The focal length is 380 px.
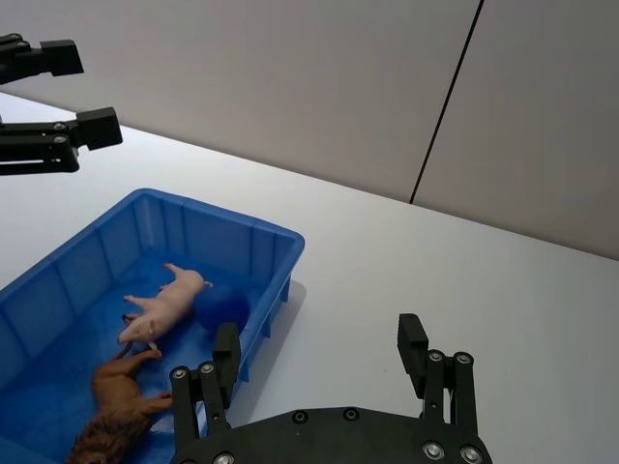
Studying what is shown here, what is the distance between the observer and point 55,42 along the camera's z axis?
23.0 cm

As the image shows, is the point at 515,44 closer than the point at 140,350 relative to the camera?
No

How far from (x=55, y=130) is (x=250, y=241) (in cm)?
20.6

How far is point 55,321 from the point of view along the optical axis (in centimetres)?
31.0

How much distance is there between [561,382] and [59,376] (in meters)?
0.439

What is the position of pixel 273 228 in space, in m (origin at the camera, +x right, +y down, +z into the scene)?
(-0.032, -0.004, 0.359)

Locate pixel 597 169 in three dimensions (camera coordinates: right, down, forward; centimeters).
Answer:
(35.4, -7.7, 46.2)

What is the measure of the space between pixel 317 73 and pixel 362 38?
73 millimetres

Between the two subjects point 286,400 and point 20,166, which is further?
point 286,400

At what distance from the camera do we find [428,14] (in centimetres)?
42.6

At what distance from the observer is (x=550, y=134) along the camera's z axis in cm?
45.6

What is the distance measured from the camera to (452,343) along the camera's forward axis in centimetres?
37.6

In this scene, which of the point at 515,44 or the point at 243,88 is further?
the point at 243,88

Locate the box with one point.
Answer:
[277,253]

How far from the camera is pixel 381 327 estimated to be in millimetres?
380

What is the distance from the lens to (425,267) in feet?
1.503

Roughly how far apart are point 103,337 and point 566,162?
0.546 metres

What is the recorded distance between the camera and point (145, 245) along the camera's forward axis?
1.322 ft
